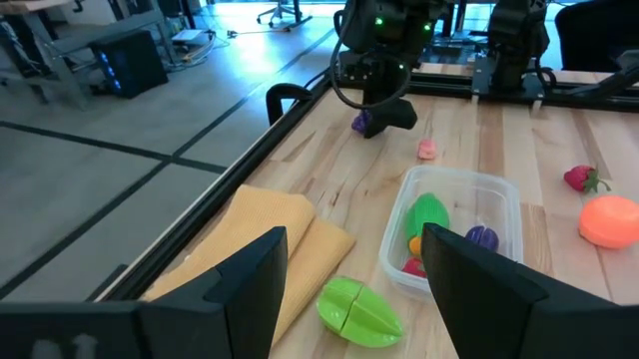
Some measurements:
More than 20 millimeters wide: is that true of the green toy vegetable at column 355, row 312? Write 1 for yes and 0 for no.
1
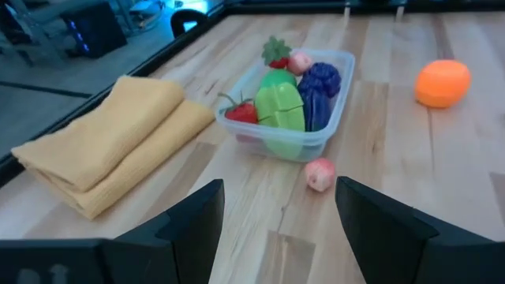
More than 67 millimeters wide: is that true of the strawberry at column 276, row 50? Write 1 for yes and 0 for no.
0
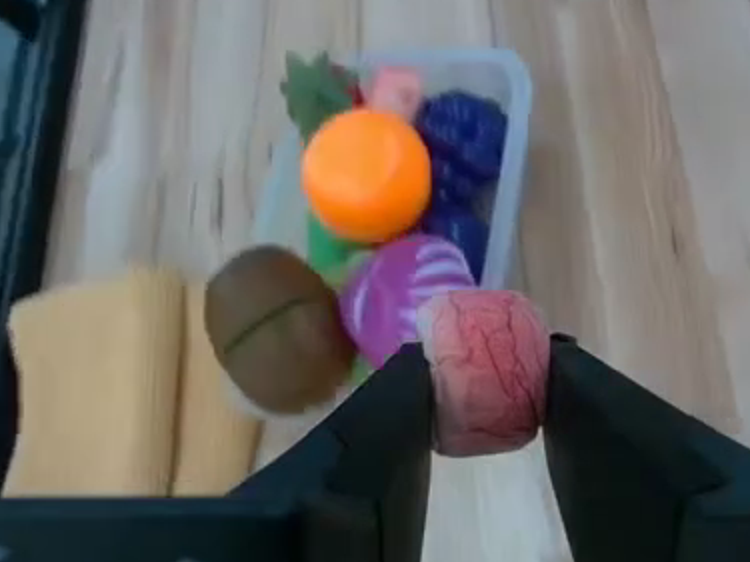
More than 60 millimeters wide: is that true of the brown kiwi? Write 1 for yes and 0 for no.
0
